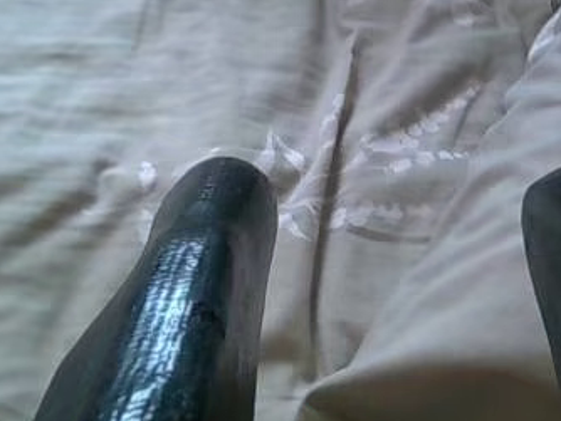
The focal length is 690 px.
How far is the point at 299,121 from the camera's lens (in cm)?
44.0

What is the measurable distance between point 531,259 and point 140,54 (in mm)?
410

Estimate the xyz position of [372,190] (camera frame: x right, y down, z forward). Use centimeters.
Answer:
(5.6, -1.3, 41.1)

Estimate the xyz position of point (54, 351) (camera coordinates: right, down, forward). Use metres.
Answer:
(-0.115, 0.072, 0.367)

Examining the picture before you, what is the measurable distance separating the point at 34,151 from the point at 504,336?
0.997 feet

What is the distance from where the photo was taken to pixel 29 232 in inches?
15.77

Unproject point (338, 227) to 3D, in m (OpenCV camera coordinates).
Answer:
(0.034, 0.010, 0.399)

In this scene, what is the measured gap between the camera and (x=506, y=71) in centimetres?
46.6

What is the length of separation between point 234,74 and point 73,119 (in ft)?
0.353

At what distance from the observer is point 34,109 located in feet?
1.469

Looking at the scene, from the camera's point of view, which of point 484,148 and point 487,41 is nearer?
point 484,148

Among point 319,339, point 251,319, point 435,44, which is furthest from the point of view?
point 435,44

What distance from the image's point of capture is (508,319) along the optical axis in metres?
0.264

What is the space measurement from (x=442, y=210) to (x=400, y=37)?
148 millimetres

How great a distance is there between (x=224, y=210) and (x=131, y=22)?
440mm

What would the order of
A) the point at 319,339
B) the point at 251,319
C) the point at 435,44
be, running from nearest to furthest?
the point at 251,319 → the point at 319,339 → the point at 435,44

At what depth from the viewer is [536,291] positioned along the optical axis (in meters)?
0.104

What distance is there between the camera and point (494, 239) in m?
0.296

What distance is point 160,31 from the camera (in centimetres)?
48.5

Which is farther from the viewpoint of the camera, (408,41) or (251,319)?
(408,41)

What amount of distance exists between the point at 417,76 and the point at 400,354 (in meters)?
0.237

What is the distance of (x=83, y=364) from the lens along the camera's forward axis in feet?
0.213

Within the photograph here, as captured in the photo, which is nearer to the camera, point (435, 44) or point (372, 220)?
point (372, 220)
